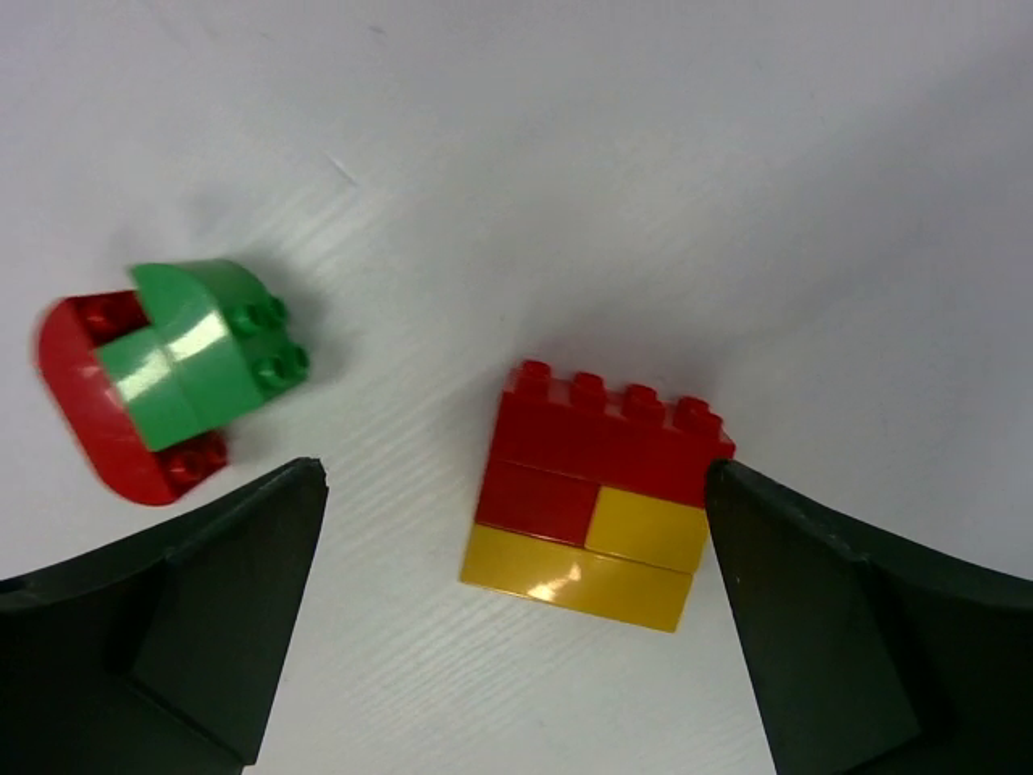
The green lego at (234,359) is approximately 3 centimeters in width.
Taking its longest dimension, the yellow lego at (525,565) measures about 6 centimeters.
